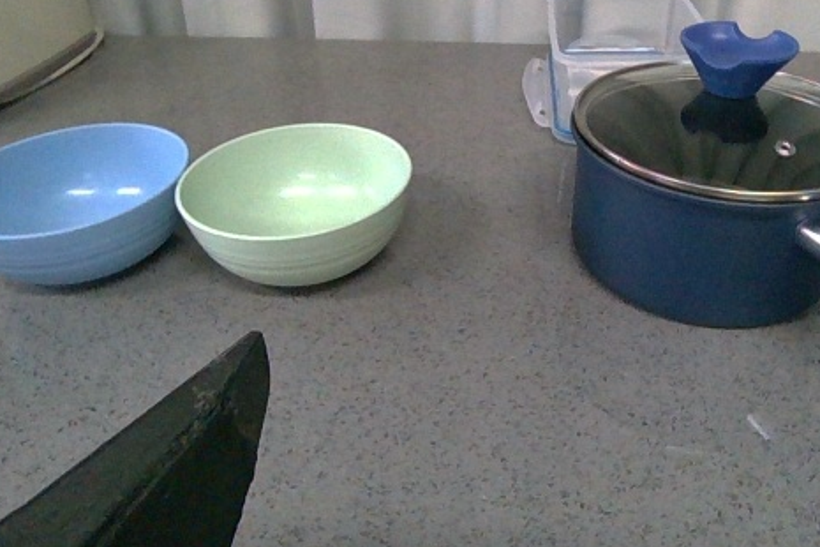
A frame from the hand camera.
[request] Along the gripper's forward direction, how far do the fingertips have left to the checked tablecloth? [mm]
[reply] I don't see a checked tablecloth.
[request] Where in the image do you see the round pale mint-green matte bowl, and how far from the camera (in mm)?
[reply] (295,202), 464 millimeters
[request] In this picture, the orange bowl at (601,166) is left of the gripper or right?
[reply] I can't answer that: there isn't an orange bowl in the photo.
